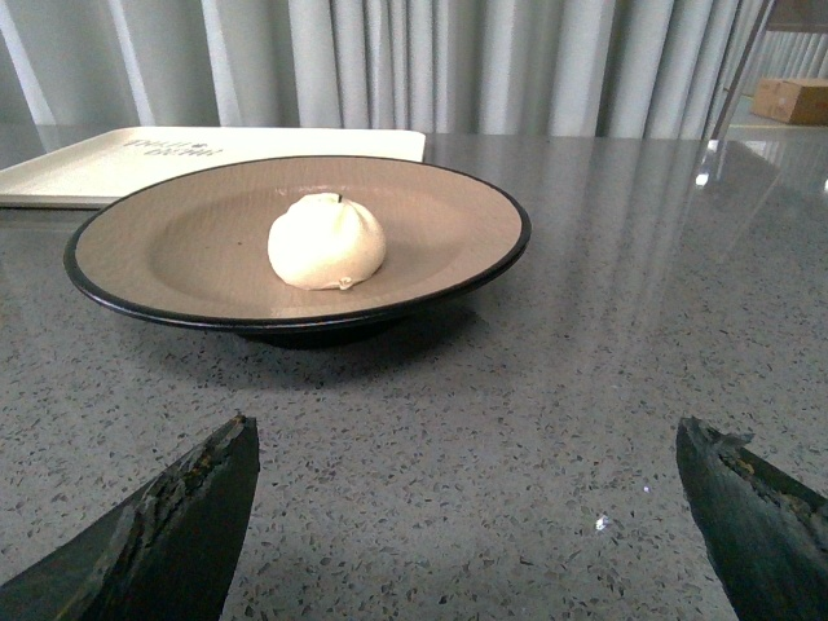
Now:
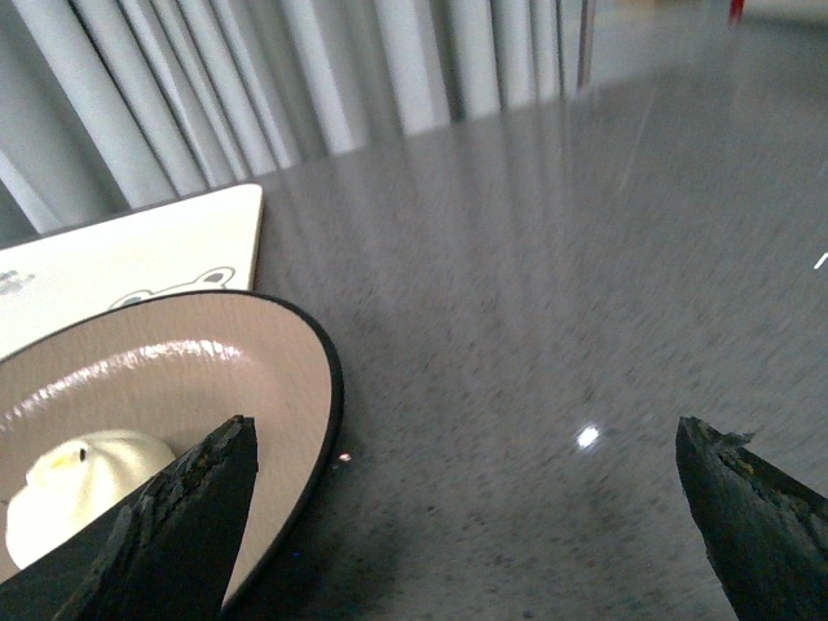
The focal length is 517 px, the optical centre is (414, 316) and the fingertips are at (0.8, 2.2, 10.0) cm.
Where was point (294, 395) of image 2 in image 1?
[482, 223]
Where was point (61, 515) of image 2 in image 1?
[322, 230]
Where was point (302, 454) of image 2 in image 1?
[493, 251]
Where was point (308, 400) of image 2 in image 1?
[496, 225]
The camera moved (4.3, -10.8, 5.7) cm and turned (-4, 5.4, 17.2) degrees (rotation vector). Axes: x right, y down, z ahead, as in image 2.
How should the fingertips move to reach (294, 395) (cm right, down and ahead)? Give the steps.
In image 1: (482, 223)
Lens distortion: small
Without the rotation = (482, 223) rotated by (4, -5.4, -17.2) degrees = (398, 177)
Disparity in y = 177 - 395 = -218 px
Pixels from centre = 177 - 316 = -139 px
Depth = (focal length * move down - pixels from centre * move ahead) / disparity = (517 * (-10.8) - (-139) * 5.7) / (-218) = (-5583.6 - (-792.3)) / (-218) = -4791.3 / (-218) = 22.0 cm
Right of the camera = (x - centre x) * depth / focal length = (294 - 414) * 22.0 / 517 = -5.1 cm
Down from the camera = (y - centre y) * depth / focal length = (395 - 316) * 22.0 / 517 = 3.4 cm
From the fingertips = (right, down, depth) - fingertips = (-5.1, 3.4, 22.0) - (0.8, 2.2, 10.0) = (-5.9, 1.2, 12.0) cm
Between the fingers? no
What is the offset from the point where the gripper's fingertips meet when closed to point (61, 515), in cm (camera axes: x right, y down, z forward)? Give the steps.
In image 1: (322, 230)
Lens distortion: small
Without the rotation = (322, 230) rotated by (4, -5.4, -17.2) degrees = (242, 230)
Disparity in y = 230 - 515 = -285 px
Pixels from centre = 230 - 316 = -86 px
Depth = (focal length * move down - pixels from centre * move ahead) / disparity = (517 * (-10.8) - (-86) * 5.7) / (-285) = (-5583.6 - (-490.2)) / (-285) = -5093.4 / (-285) = 17.9 cm
Right of the camera ≈ -12.4 cm
Down from the camera ≈ 7.0 cm
From the fingertips = (right, down, depth) - fingertips = (-12.4, 7.0, 17.9) - (0.8, 2.2, 10.0) = (-13.2, 4.8, 7.9) cm
Between the fingers? no
